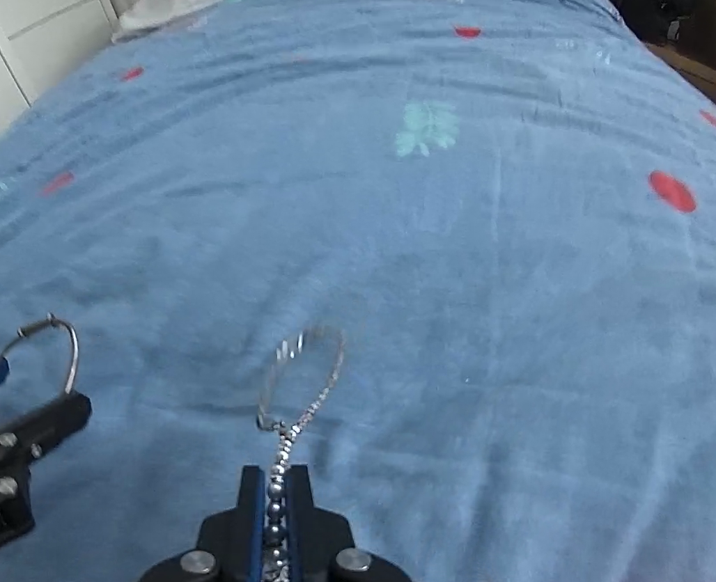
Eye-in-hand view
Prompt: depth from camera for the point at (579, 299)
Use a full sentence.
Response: Measured from the camera, the point at (579, 299) is 19.5 centimetres away.

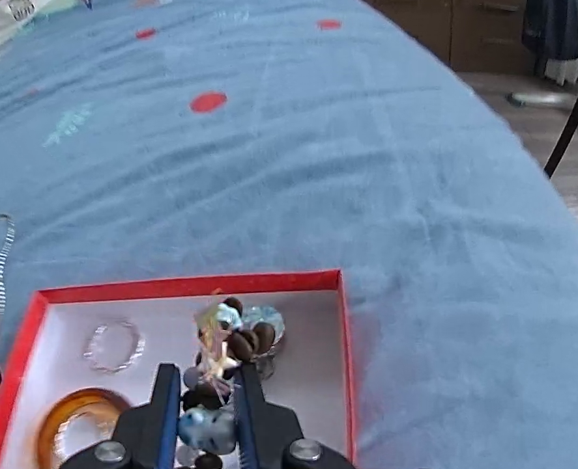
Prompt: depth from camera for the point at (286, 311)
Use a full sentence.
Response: Measured from the camera, the point at (286, 311) is 23.6 centimetres away.

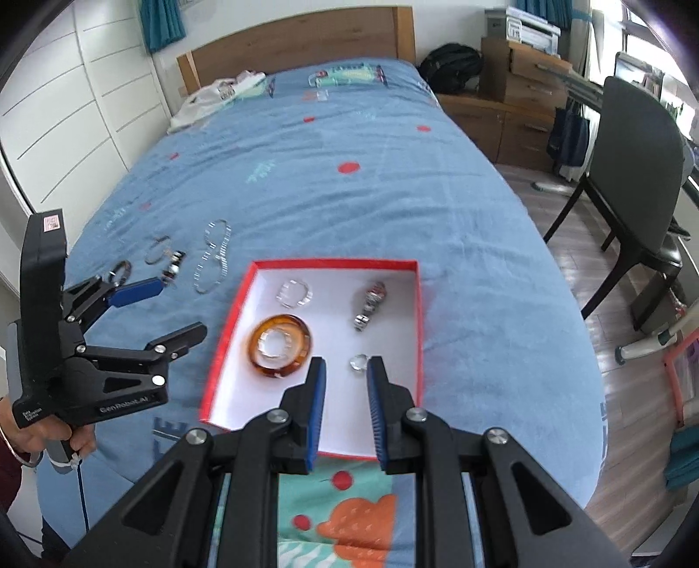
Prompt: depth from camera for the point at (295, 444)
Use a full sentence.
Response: Measured from the camera, the point at (295, 444) is 7.2 centimetres away.

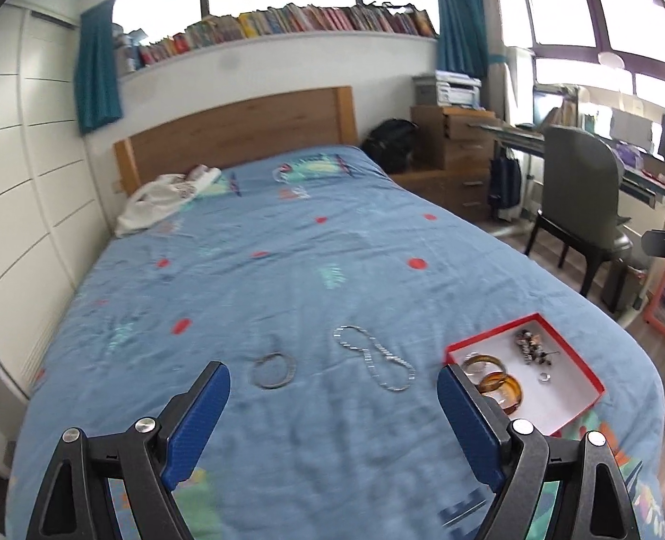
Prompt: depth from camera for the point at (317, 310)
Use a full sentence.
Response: Measured from the camera, the point at (317, 310) is 56.4 centimetres away.

